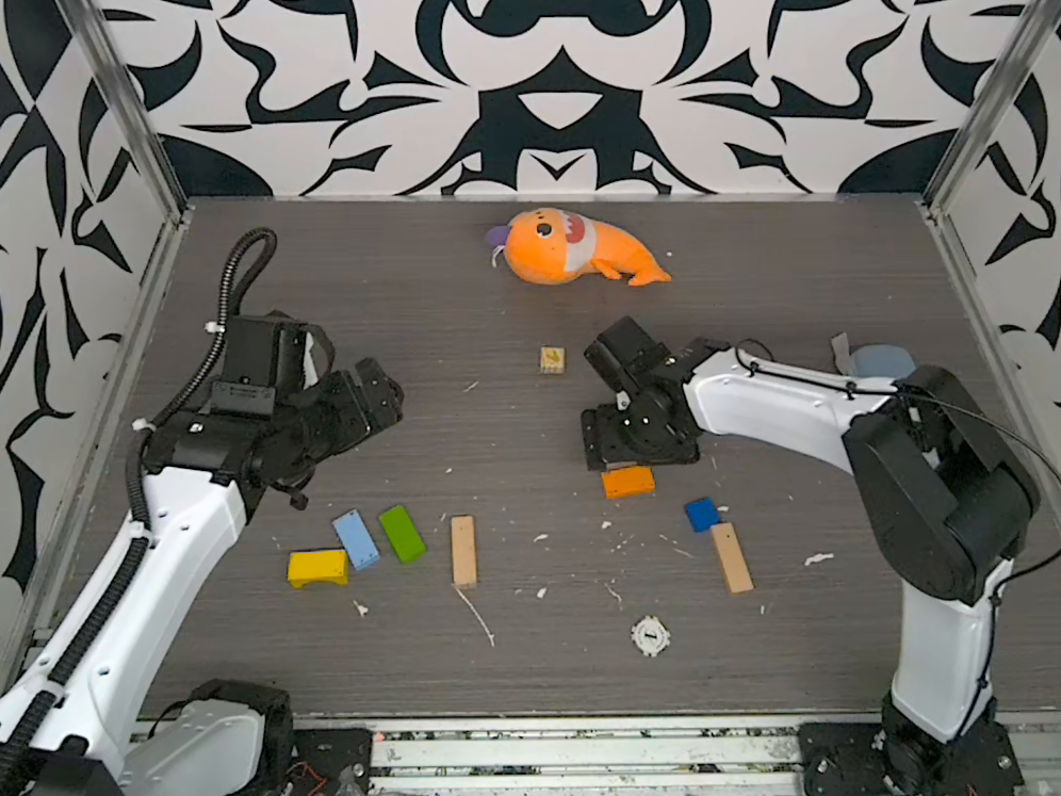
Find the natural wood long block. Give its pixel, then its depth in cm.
(732, 554), 87.7 cm
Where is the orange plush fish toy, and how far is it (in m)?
(538, 246), 1.068 m
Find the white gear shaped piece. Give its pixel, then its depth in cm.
(650, 634), 83.3 cm
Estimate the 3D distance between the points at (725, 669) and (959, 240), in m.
0.787
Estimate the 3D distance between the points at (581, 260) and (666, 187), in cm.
27.4
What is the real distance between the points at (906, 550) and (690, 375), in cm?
21.4
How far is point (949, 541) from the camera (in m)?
0.507
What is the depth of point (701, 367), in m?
0.700
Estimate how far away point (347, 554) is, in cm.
87.5
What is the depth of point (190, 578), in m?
0.505
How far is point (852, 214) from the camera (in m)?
1.263
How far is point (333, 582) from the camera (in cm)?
86.0
